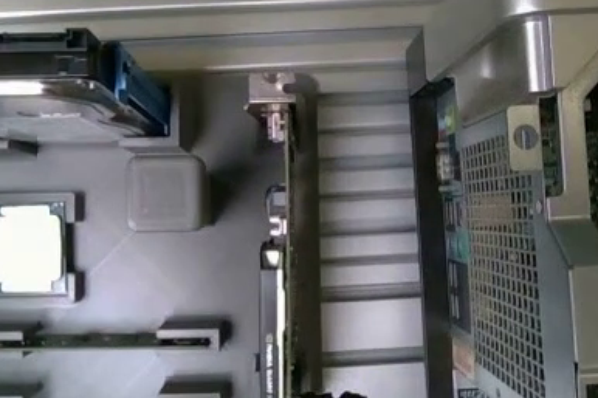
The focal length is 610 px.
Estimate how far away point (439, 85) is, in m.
0.34
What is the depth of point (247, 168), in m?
0.37
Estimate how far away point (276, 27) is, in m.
0.38
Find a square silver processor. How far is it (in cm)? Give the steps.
Location: (28, 239)
Endpoints: (30, 195), (30, 296)
Apparent size = 296 − 195 = 101 px
True size ≈ 5.9 cm
Depth = focal length × true size ÷ apparent size = 610 × 5.9 ÷ 101 = 35.6 cm
